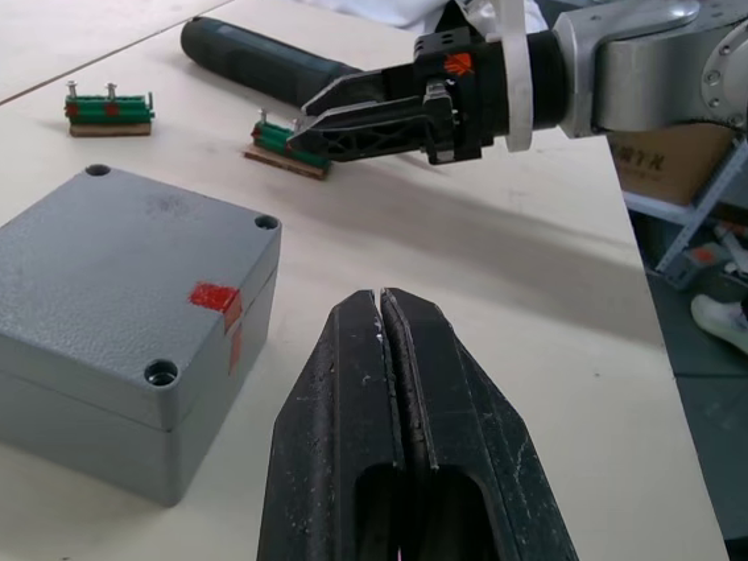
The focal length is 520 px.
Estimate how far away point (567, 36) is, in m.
0.245
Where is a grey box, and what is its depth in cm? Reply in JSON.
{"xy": [95, 334], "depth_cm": 12.5}
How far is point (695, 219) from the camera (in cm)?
136.2
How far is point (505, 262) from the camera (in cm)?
27.5
